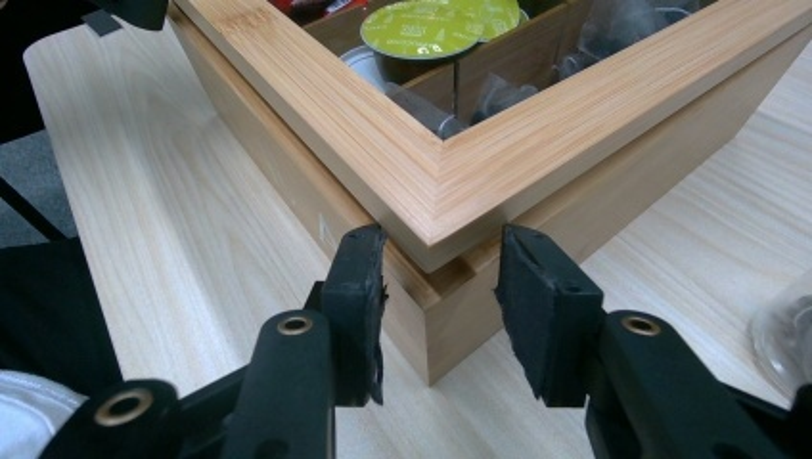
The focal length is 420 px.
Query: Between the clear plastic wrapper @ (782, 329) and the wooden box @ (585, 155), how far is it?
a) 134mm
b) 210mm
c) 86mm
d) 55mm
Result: a
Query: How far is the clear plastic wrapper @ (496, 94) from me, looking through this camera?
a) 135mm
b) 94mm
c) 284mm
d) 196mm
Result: d
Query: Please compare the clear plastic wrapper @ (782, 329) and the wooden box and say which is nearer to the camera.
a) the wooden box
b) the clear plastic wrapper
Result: a
